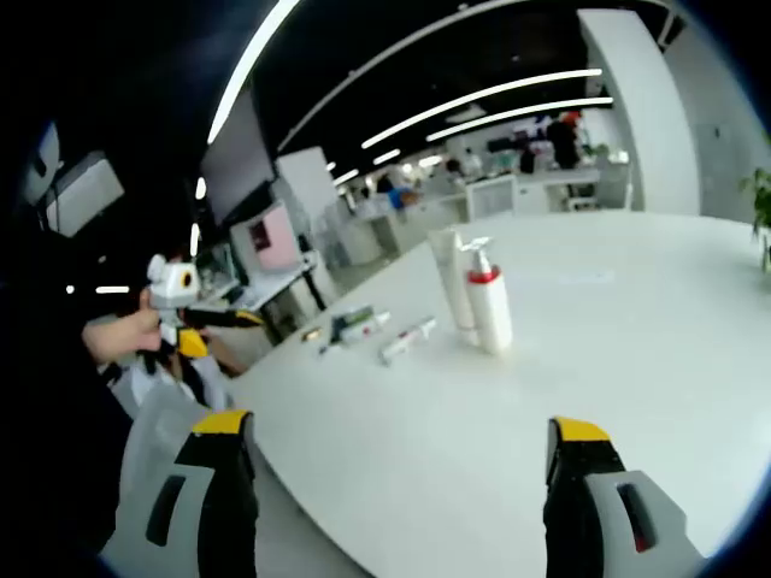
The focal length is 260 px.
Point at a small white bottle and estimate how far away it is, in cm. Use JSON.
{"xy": [486, 285], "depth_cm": 30.6}
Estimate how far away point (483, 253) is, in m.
0.303
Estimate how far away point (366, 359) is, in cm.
46.3
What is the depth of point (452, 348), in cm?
40.9
